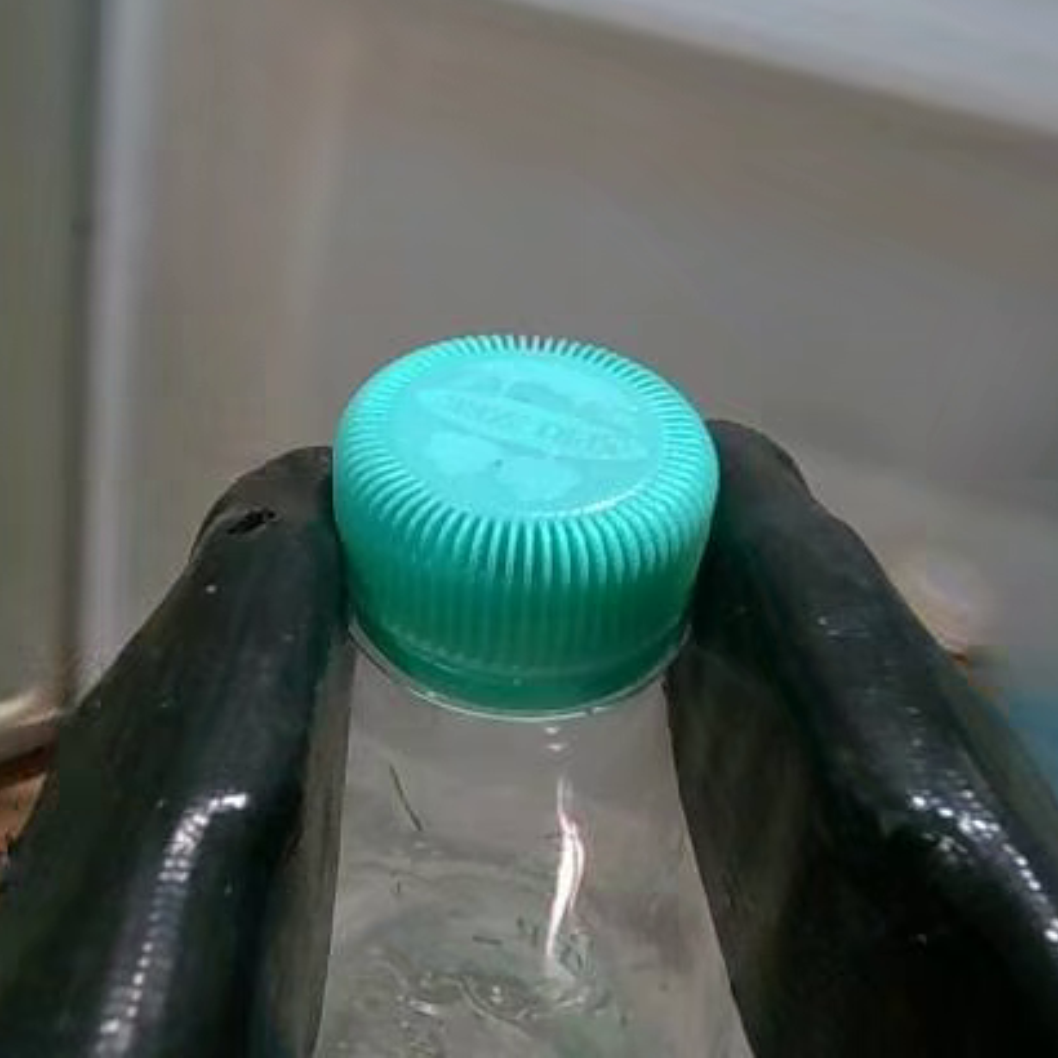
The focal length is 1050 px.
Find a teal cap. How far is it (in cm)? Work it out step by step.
Position in the image: (530, 496)
Edge pixels: (336, 523), (710, 523)
Apparent span = 710 - 336 = 374 px
True span ~ 2.9 cm
Depth = focal length * true span / apparent span = 1050 * 2.9 / 374 = 8.1 cm
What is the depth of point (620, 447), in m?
0.083
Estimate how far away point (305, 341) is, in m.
0.339
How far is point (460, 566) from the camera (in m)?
0.075
